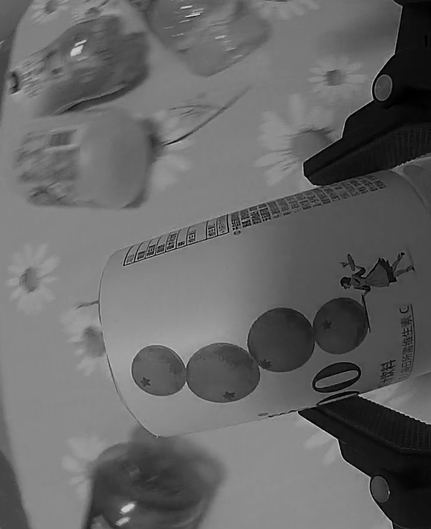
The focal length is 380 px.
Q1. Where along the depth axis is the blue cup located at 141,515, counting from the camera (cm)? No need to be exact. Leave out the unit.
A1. 16

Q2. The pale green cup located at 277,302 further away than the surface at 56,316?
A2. No.

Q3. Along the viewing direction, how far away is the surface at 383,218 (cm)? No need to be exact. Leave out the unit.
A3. 8

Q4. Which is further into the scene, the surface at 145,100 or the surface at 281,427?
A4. surface at 145,100

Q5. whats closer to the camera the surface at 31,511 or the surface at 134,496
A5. surface at 134,496

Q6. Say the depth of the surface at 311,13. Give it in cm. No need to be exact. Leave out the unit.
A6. 22

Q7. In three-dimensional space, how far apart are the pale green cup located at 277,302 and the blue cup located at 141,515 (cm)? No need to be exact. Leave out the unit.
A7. 15

